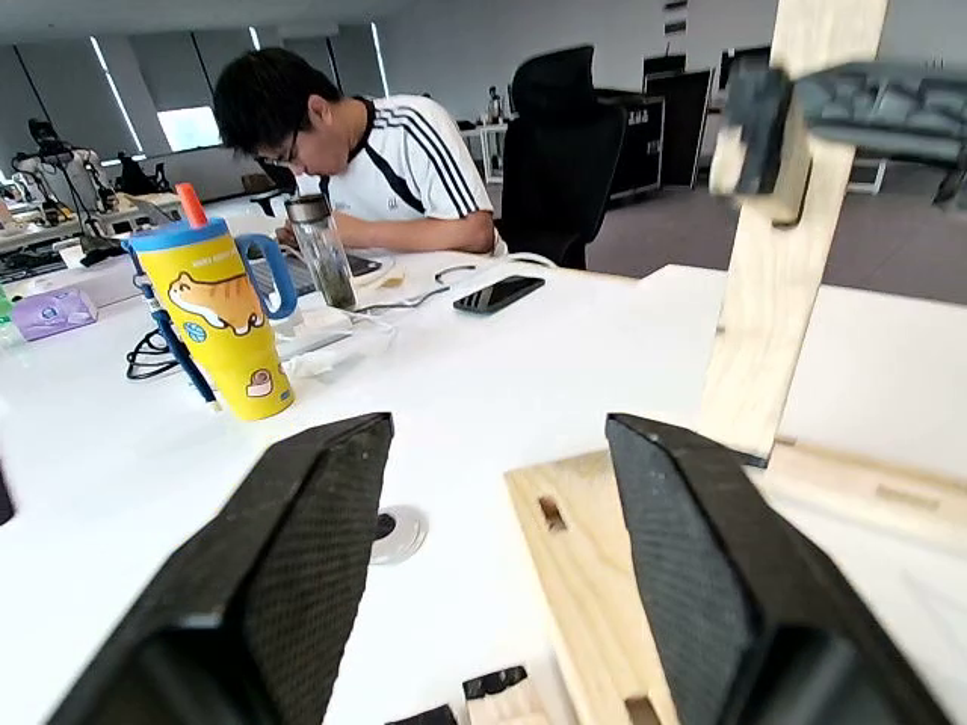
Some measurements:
In the real world, how long is the yellow cup?
Answer:
about 202 millimetres
Would you mind estimating how wide the yellow cup is?
Answer:
about 136 millimetres
